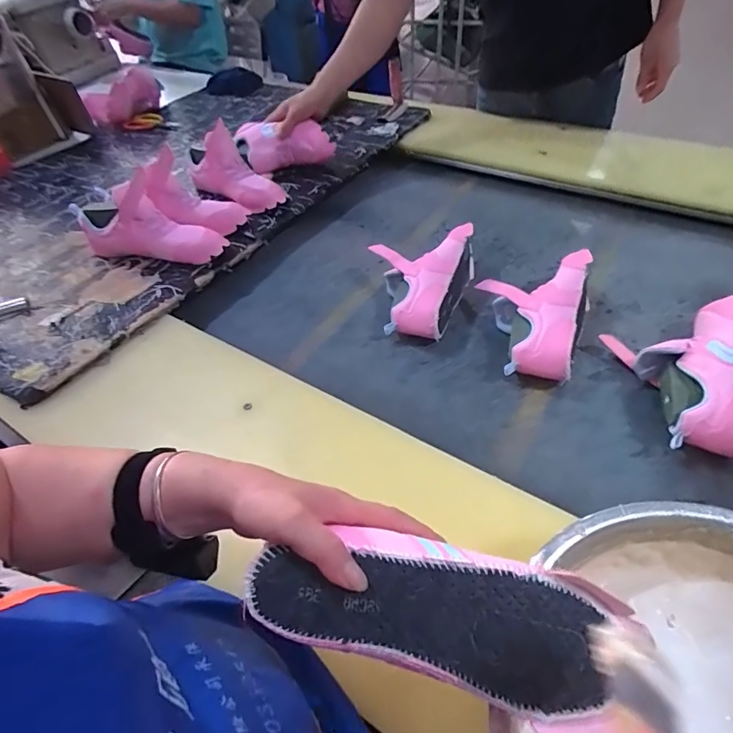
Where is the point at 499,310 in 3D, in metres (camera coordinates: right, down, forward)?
(0.221, -0.093, 0.757)

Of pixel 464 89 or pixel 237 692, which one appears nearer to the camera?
pixel 237 692

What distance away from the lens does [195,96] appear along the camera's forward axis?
1.494m

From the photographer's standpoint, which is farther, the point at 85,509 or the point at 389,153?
the point at 389,153

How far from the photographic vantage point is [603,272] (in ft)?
2.782

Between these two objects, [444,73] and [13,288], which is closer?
[13,288]

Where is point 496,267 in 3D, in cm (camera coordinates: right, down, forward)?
(25.2, -19.2, 88.4)

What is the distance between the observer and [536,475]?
0.582 m

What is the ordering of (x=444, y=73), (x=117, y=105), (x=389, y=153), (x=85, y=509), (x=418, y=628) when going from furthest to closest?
(x=444, y=73)
(x=117, y=105)
(x=389, y=153)
(x=85, y=509)
(x=418, y=628)

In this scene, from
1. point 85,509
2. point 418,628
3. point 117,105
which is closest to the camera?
point 418,628

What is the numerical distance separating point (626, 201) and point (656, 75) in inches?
12.26

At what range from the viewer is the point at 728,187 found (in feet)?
3.040

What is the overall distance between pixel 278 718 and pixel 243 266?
77.8 cm

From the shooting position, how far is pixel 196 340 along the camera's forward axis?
716mm

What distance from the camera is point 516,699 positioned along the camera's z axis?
0.928 ft

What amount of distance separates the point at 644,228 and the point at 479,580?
3.016 ft

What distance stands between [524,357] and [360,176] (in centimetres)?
68.2

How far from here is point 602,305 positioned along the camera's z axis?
789 millimetres

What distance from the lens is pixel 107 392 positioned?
647 mm

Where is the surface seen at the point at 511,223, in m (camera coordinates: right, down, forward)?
(0.306, -0.303, 0.964)

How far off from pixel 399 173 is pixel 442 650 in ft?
3.509

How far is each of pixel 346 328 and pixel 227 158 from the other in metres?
0.464

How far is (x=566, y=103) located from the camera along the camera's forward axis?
114.7 centimetres
